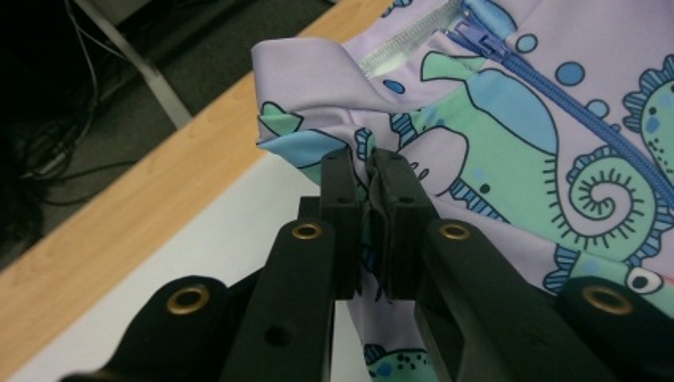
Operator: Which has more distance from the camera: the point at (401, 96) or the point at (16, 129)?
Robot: point at (16, 129)
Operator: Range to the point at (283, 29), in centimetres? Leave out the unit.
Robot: 138
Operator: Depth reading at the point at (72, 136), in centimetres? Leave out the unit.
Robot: 136
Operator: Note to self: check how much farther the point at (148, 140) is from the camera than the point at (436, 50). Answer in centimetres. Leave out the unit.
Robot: 114
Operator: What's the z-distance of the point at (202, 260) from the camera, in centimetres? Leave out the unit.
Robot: 20
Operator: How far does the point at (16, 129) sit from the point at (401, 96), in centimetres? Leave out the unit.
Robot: 196
